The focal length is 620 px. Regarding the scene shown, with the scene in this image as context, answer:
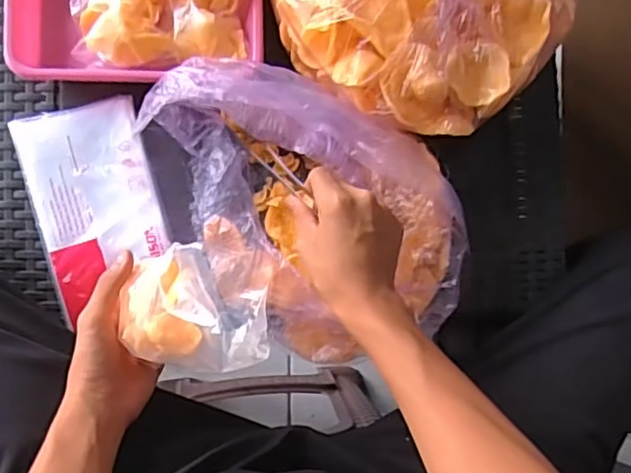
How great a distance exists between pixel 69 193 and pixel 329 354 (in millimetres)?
272

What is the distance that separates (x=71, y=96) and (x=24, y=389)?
0.927 feet

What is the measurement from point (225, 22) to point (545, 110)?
1.064 ft

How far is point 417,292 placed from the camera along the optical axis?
556 millimetres

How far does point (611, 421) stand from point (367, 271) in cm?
24.0

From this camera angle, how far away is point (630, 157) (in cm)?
81.9

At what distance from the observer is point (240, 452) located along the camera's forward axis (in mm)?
473

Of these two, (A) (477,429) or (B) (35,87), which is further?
(B) (35,87)

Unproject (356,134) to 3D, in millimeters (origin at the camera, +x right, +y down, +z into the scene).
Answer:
(35, -87, 540)

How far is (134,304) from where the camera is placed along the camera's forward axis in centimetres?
44.0

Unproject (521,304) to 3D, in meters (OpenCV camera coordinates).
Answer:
(0.199, 0.066, 0.607)

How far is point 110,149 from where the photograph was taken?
1.855ft

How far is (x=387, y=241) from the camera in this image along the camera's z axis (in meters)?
0.477

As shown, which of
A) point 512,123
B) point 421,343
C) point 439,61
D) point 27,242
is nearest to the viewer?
point 421,343

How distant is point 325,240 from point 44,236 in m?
0.264

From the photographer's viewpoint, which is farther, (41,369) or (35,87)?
(35,87)

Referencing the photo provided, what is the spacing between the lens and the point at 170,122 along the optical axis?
544mm

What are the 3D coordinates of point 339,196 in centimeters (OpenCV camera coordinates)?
(1.7, -2.9, 46.3)

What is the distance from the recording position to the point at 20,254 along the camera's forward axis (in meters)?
0.561

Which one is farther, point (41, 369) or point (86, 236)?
point (86, 236)

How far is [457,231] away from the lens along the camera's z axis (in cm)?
57.1

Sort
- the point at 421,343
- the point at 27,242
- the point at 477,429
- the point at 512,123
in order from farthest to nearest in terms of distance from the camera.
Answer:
the point at 512,123 → the point at 27,242 → the point at 421,343 → the point at 477,429

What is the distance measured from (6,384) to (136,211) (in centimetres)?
18.9
